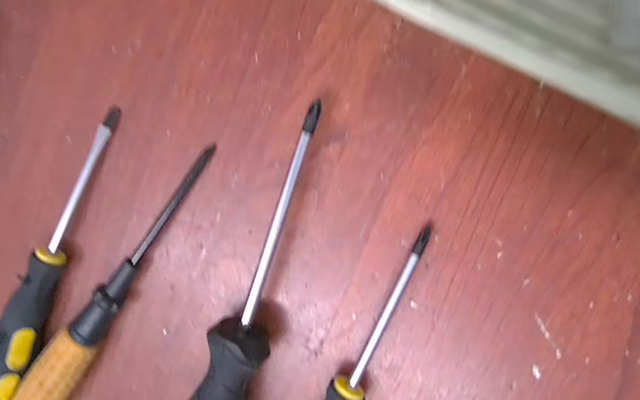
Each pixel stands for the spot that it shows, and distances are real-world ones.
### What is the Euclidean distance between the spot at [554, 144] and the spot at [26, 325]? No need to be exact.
Roughly 10 inches.

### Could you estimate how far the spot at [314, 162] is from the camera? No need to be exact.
Roughly 9 inches.

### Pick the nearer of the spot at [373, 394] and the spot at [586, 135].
The spot at [586, 135].

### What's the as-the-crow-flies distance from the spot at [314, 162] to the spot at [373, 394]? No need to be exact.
Roughly 4 inches.

